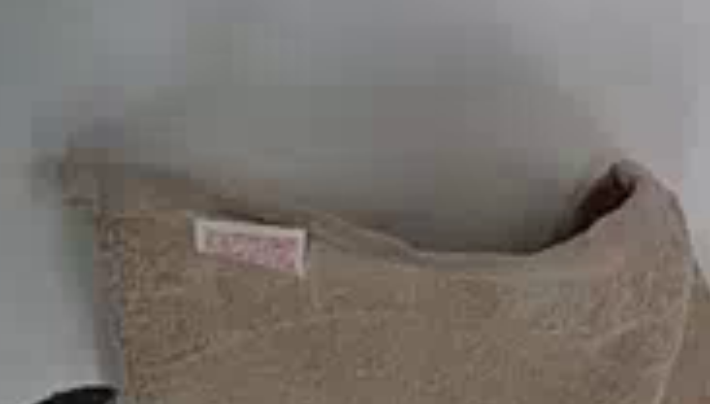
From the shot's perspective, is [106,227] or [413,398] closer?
[106,227]

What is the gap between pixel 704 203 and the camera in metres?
0.32

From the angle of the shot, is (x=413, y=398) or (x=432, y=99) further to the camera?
(x=413, y=398)

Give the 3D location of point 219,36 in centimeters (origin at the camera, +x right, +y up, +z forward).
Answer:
(-3.4, 4.2, 21.8)

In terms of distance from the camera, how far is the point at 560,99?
0.872 ft

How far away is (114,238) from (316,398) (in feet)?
0.32

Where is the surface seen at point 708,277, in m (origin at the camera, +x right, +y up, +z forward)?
(0.149, -0.032, 0.342)

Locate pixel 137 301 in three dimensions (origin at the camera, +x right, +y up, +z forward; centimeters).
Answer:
(-5.9, -2.7, 24.2)

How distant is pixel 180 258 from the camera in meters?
0.24

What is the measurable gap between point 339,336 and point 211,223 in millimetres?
73

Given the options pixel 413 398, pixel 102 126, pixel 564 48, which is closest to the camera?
pixel 102 126

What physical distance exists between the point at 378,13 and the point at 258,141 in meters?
0.05

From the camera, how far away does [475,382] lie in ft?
0.97

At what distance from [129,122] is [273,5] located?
0.155 ft

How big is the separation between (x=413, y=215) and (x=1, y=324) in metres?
0.12

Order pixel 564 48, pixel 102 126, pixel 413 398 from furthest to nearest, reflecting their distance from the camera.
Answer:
pixel 413 398, pixel 564 48, pixel 102 126

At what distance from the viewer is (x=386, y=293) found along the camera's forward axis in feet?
0.86

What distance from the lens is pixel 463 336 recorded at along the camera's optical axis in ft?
0.92

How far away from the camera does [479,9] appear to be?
239 mm

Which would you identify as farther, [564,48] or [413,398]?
[413,398]

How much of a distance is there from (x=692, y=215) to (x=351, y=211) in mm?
145

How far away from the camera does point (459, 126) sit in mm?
258

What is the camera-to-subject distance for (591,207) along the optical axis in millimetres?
296
